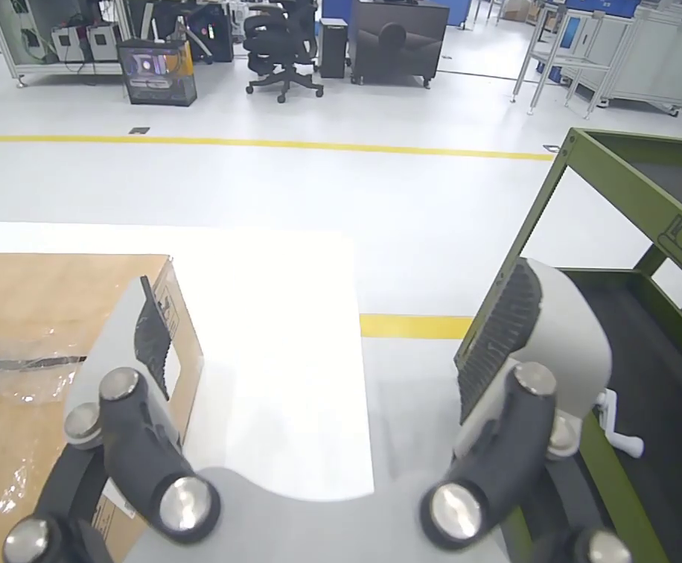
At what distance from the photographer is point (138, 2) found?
94.01 inches

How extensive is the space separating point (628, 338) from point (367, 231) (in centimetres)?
106.3

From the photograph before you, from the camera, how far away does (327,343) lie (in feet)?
1.48

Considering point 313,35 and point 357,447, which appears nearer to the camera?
point 357,447

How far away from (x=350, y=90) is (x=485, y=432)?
3.37 m

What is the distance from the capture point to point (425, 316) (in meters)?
1.28

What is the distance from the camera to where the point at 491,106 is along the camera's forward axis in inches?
116.75

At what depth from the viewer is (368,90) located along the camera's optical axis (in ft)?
10.02

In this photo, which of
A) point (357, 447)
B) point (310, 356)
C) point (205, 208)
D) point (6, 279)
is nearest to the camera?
point (6, 279)

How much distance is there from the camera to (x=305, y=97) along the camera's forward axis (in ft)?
9.26

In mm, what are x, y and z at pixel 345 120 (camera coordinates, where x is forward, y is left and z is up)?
(2523, -20, 1163)

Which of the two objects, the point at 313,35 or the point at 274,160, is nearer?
the point at 274,160

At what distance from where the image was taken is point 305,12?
260.9 centimetres

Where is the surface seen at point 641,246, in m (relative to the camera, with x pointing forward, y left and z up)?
(1.708, -1.472, 0.169)

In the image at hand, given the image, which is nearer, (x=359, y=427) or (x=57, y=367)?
(x=57, y=367)

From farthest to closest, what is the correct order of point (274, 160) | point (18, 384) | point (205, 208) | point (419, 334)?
point (274, 160) → point (205, 208) → point (419, 334) → point (18, 384)

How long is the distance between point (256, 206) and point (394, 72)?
2.27 meters

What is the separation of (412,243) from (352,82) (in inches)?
91.76

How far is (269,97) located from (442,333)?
244.8 cm

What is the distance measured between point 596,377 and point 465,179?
2154mm

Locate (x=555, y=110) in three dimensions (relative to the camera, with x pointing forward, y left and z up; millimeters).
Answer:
(3040, -1891, 1504)

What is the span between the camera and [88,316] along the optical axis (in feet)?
0.84

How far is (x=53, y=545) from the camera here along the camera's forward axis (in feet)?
0.20
